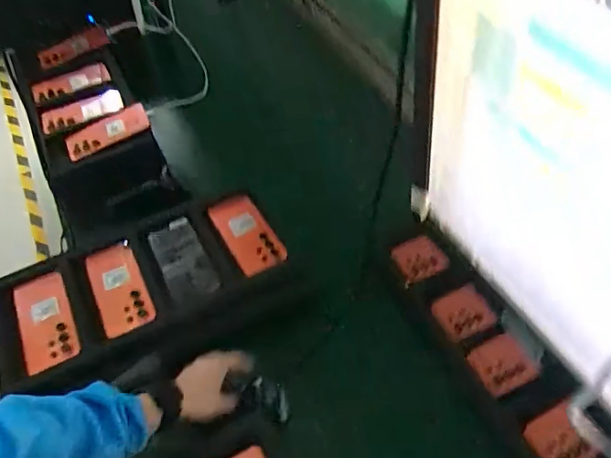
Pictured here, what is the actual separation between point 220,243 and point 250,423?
0.359 m

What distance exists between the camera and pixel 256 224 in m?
0.929

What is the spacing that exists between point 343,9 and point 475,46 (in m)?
1.227

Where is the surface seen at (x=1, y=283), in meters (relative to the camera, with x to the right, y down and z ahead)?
(-0.500, 0.090, 0.842)

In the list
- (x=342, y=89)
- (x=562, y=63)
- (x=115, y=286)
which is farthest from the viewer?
(x=342, y=89)

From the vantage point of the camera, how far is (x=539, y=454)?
0.755 meters

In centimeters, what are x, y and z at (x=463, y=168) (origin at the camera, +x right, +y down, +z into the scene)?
(11.4, -4.3, 37.2)

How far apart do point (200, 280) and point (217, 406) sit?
264 mm

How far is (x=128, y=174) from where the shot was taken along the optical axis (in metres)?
1.029

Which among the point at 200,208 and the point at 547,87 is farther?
the point at 200,208

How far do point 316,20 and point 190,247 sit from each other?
2.251 feet

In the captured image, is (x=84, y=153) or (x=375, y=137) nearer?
(x=84, y=153)

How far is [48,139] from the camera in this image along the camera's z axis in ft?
3.567

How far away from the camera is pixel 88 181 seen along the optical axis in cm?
103.3

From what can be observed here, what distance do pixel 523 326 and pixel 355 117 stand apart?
0.986 metres

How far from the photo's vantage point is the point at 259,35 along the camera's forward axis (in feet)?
4.052

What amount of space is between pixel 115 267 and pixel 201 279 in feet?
0.468

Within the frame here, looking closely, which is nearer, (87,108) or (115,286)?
(115,286)

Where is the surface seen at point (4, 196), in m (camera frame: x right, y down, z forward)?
(-1.226, -0.134, 2.088)

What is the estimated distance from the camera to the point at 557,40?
223 mm

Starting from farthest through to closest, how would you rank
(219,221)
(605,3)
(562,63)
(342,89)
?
1. (342,89)
2. (219,221)
3. (562,63)
4. (605,3)

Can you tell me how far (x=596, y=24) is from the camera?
20.1 cm

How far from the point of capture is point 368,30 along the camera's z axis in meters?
1.332
